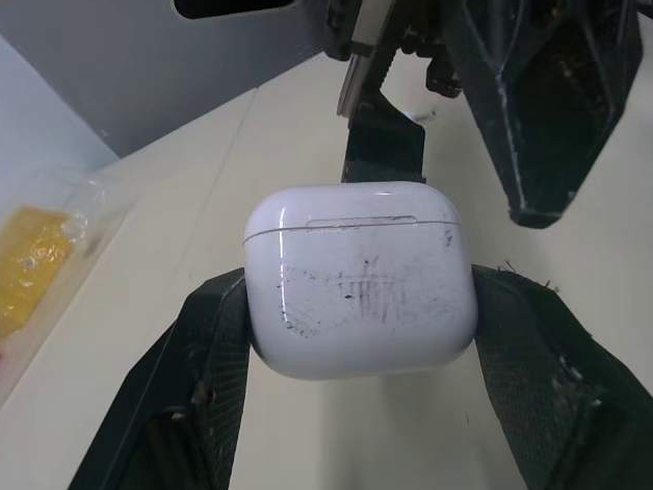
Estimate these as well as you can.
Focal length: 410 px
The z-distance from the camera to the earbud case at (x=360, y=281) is 8.3 cm.
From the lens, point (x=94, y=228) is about 50.4 cm away.
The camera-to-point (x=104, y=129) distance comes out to 80.1 cm.
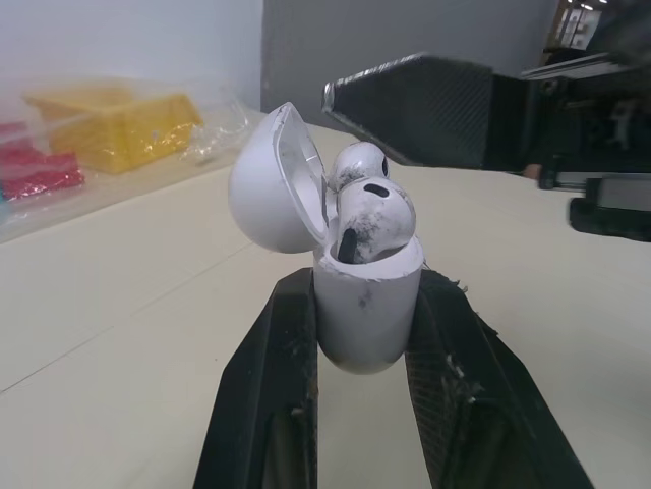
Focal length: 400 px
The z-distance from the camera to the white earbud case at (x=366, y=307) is 6.8 cm.
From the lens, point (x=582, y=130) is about 11.0 cm away.
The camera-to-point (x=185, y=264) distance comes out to 32.5 cm.
